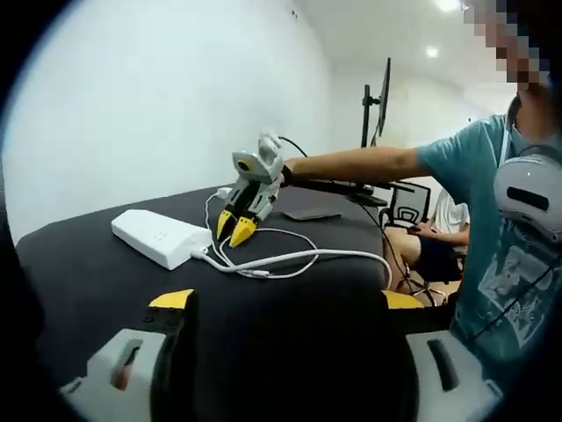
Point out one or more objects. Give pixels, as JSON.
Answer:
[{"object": "black cloth-covered tabletop", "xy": [88, 264]}]

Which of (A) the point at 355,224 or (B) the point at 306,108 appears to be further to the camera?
(B) the point at 306,108

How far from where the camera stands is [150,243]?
0.672 feet

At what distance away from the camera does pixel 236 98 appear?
2.578 feet

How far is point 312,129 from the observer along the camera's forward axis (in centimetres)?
176.2

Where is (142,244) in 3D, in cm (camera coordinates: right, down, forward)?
(-20.7, 4.8, 20.9)

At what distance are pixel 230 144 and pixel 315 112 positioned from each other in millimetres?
1304

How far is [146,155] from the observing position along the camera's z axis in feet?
1.562

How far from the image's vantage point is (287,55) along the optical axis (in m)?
1.053

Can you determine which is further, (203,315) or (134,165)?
(134,165)

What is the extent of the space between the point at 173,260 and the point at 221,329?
0.394 ft

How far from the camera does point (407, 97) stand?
72.12 inches

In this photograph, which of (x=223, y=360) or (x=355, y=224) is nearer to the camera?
(x=223, y=360)

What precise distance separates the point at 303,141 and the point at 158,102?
1345 millimetres

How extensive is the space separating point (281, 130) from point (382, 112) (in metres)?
0.740

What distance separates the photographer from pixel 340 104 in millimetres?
2238

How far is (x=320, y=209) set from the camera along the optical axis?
0.569m

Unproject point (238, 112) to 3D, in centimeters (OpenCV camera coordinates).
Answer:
(-23.6, -50.3, 82.6)
